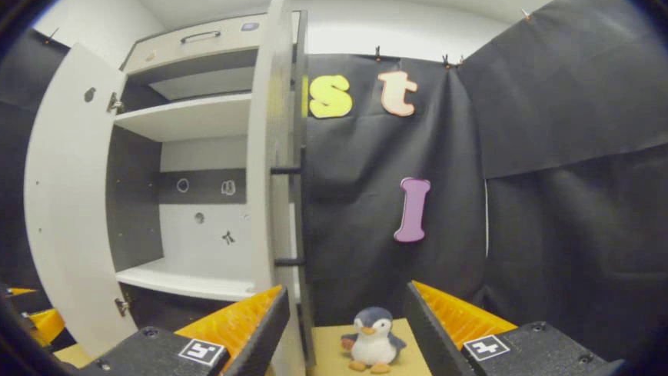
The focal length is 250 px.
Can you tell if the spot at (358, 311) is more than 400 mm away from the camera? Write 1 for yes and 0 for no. 1
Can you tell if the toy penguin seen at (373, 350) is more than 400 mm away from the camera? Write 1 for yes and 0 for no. 1
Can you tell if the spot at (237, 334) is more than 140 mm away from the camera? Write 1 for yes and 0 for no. 0
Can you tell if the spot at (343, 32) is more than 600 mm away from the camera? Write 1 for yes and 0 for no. 1
